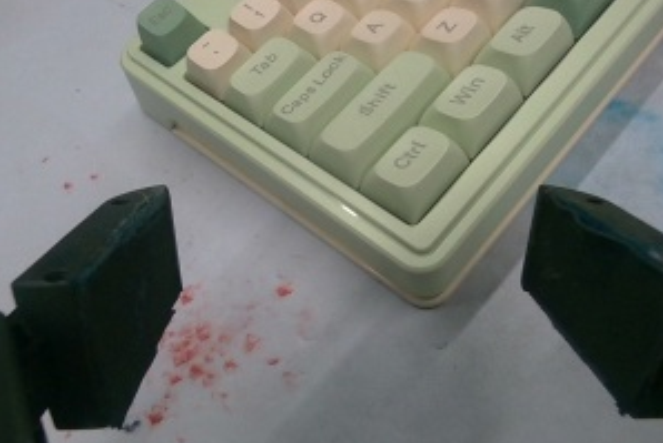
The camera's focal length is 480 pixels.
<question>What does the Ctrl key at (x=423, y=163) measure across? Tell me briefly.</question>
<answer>About 2.2 centimetres, judging by the image.</answer>
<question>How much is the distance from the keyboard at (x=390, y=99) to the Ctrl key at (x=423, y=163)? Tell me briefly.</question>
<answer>The distance is about 2.3 centimetres.</answer>
